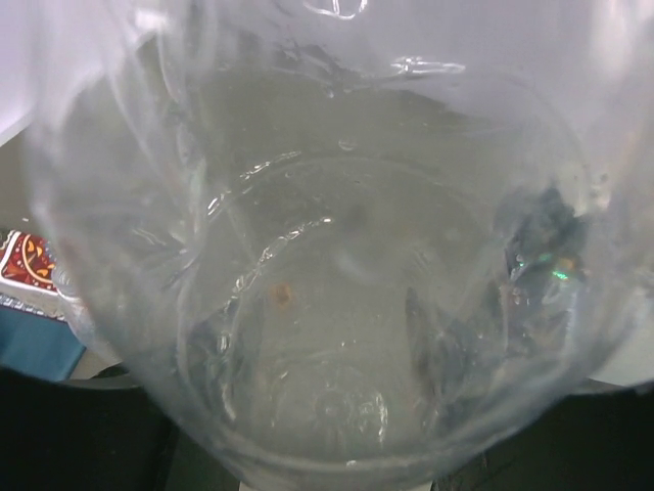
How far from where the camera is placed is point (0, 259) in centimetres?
47.5

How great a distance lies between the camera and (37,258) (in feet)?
1.575

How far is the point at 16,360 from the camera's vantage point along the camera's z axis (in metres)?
0.421

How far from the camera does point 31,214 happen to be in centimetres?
51.4

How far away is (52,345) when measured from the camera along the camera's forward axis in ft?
1.422

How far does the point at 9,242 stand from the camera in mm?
485

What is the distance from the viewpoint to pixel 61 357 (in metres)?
0.428

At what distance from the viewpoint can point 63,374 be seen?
1.371ft

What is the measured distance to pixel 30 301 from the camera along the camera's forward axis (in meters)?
0.455
